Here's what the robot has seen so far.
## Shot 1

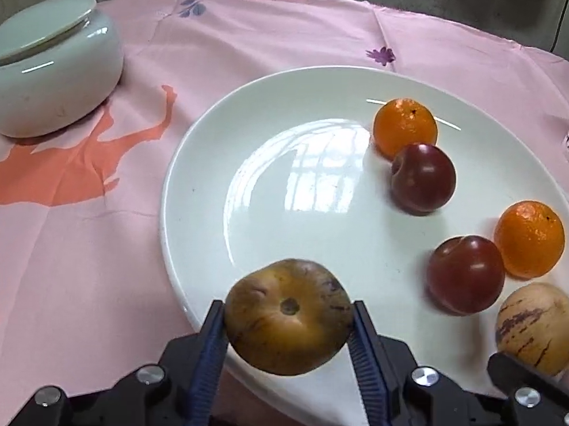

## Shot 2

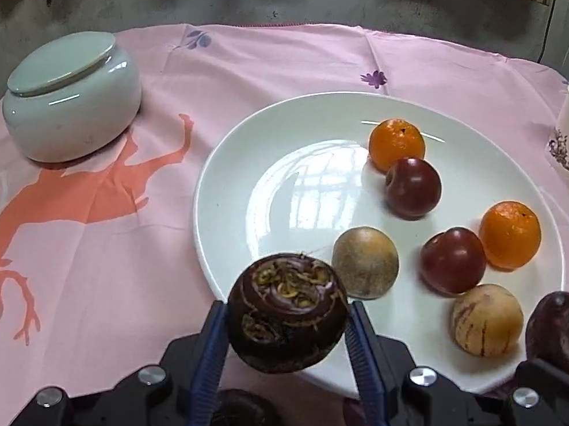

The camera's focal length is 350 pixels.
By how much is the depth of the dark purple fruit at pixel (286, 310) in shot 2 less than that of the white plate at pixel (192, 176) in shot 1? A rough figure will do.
8 centimetres
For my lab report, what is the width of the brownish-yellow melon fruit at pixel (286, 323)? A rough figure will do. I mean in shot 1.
Roughly 4 centimetres
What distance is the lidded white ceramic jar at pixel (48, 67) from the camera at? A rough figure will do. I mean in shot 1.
Roughly 19 centimetres
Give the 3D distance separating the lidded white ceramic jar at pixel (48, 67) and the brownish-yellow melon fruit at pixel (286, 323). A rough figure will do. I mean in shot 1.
Roughly 24 centimetres
